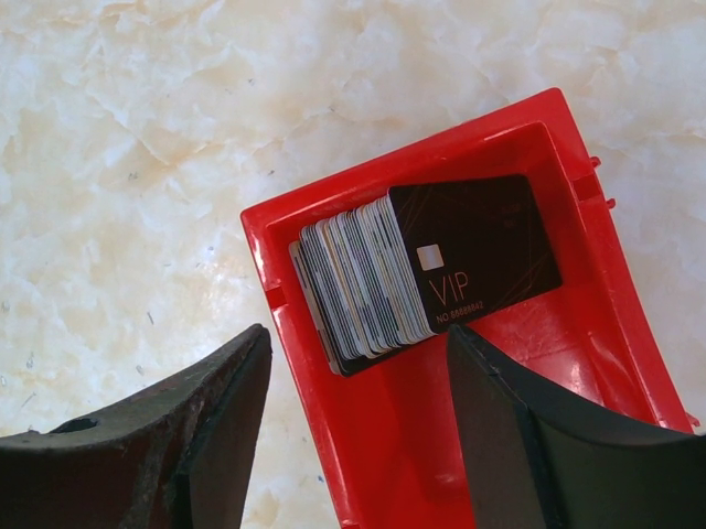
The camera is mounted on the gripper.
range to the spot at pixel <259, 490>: 263 millimeters
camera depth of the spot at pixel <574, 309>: 211 millimeters
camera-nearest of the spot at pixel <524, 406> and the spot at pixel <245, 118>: the spot at pixel <524, 406>
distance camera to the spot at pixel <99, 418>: 81 millimeters
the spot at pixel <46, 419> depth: 300 millimeters
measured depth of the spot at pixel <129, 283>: 284 millimeters
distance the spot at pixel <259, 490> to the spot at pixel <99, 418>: 208 millimeters
